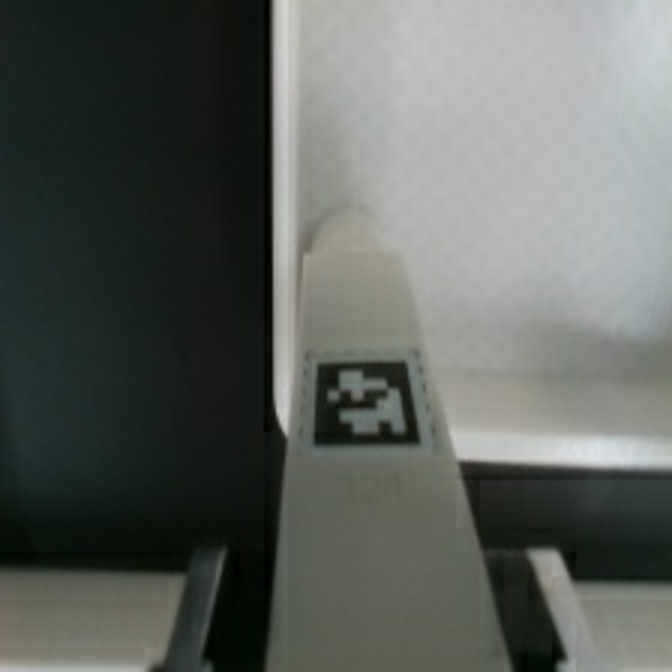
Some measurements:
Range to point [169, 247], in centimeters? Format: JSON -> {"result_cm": 17}
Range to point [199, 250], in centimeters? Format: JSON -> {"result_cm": 17}
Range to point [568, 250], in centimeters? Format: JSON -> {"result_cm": 18}
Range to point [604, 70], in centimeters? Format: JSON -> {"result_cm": 16}
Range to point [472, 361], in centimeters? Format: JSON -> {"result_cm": 18}
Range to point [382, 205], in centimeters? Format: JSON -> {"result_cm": 17}
